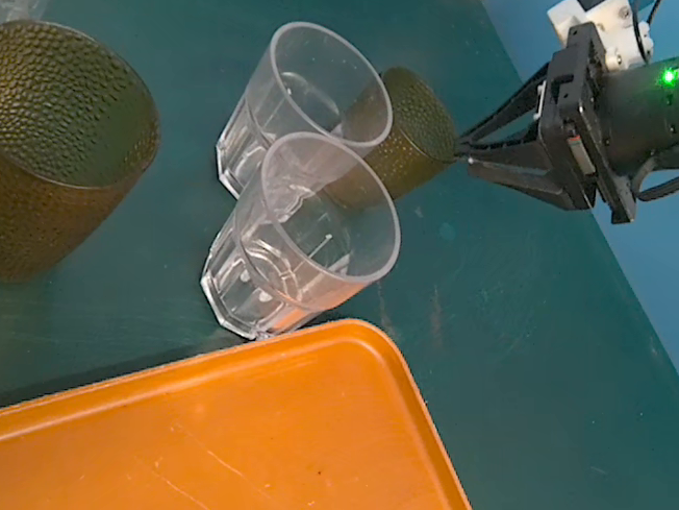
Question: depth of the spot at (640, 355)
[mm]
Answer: around 622 millimetres

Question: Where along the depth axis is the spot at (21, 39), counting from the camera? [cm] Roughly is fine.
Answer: around 28 centimetres

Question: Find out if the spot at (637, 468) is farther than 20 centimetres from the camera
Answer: yes

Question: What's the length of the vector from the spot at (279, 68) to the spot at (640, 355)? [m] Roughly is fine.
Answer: around 0.42 metres

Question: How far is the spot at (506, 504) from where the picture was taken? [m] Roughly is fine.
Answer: around 0.45 metres

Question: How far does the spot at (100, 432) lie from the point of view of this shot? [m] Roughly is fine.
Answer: around 0.32 metres

